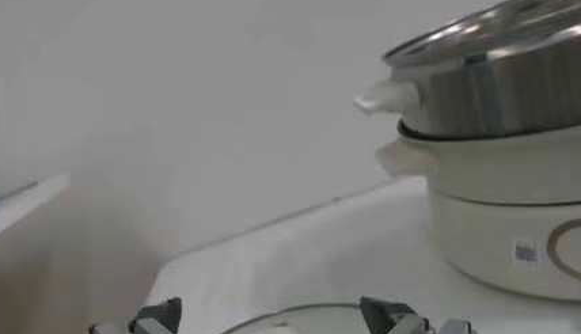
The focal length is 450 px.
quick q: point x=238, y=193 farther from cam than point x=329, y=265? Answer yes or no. Yes
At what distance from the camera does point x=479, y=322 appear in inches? 14.5 in
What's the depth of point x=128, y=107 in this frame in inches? 27.7 in
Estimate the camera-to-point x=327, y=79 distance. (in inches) 28.3 in
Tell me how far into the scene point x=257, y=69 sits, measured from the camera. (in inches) 27.9 in
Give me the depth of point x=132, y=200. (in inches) 28.9 in
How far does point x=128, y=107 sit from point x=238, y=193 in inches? 8.9 in
